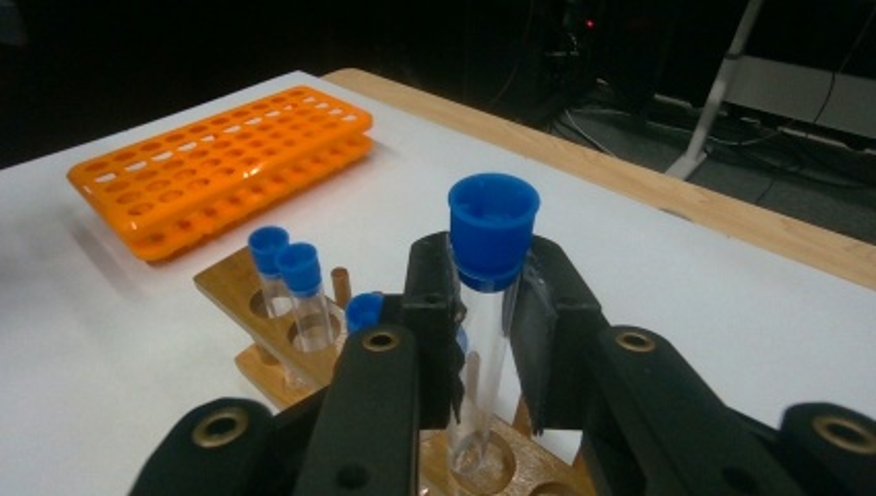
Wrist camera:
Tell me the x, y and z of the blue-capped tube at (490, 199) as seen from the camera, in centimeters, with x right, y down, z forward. [0.9, -0.8, 7.3]
